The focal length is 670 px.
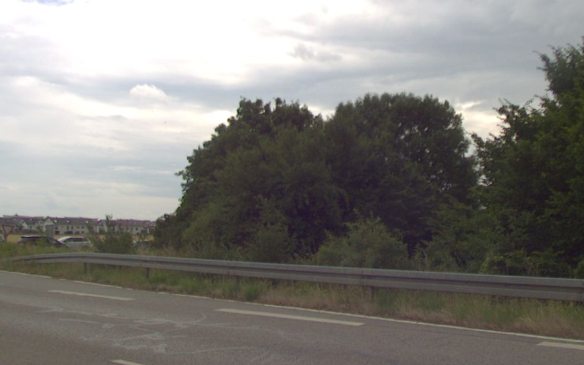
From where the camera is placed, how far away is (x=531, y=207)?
58.5 feet

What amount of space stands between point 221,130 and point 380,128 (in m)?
9.37

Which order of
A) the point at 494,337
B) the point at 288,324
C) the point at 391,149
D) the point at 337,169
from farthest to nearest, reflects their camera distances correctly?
the point at 391,149 > the point at 337,169 > the point at 288,324 > the point at 494,337

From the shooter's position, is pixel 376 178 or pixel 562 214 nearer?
pixel 562 214

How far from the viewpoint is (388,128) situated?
34065mm

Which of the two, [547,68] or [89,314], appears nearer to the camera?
[89,314]

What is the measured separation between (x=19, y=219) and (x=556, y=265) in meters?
37.2

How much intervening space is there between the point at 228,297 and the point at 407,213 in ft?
51.9

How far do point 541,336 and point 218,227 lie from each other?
16.5 metres

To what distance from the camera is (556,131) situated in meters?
16.4

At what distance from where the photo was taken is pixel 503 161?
60.1 ft

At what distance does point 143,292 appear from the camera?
53.1 feet

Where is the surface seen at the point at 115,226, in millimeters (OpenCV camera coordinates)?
(-6532, 1590, 24751)

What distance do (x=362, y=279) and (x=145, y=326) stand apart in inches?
162

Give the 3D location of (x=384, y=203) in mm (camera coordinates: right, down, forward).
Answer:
(3822, 852, 27663)

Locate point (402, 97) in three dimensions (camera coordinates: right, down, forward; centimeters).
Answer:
(596, -446, 3665)

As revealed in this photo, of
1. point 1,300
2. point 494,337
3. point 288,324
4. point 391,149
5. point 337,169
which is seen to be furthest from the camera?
point 391,149

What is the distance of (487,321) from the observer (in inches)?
377

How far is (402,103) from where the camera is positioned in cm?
3663

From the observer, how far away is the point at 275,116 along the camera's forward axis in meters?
39.0

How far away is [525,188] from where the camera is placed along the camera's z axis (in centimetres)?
1712

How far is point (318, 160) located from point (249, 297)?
9.87 m

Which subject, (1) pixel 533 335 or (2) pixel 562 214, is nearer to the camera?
(1) pixel 533 335
